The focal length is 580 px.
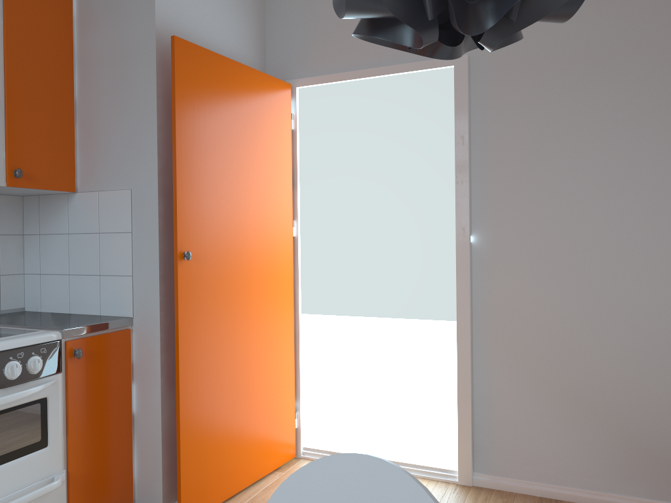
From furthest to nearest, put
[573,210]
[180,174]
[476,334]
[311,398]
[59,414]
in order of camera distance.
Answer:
[311,398] → [476,334] → [573,210] → [180,174] → [59,414]

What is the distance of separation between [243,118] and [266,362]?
1204mm

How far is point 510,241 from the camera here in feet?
8.89

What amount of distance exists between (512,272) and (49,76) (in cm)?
223

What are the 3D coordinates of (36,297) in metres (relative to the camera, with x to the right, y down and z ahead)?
(-1.33, 0.25, 2.74)

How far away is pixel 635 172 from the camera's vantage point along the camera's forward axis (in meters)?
2.49

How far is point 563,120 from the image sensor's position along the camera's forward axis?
8.55ft

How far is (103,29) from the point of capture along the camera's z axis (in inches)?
100

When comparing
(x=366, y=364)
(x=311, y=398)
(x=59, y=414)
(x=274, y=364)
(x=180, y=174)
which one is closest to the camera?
(x=59, y=414)

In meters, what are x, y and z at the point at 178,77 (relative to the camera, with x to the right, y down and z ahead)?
(-0.57, -0.69, 2.38)

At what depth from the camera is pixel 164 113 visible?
8.09ft

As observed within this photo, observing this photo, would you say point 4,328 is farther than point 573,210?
No

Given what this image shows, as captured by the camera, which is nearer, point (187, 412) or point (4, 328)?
point (4, 328)

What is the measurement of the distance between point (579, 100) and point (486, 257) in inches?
31.8

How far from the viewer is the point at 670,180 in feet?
7.99

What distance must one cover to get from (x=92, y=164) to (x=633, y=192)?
236 cm

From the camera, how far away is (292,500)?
0.92 m

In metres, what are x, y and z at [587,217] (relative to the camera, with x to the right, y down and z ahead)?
(1.19, -0.12, 2.57)

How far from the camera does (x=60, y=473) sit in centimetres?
215

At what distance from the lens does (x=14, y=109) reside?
7.66 feet

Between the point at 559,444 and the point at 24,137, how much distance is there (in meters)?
2.67

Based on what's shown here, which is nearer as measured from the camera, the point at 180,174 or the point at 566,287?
the point at 180,174

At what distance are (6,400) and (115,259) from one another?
2.59 feet
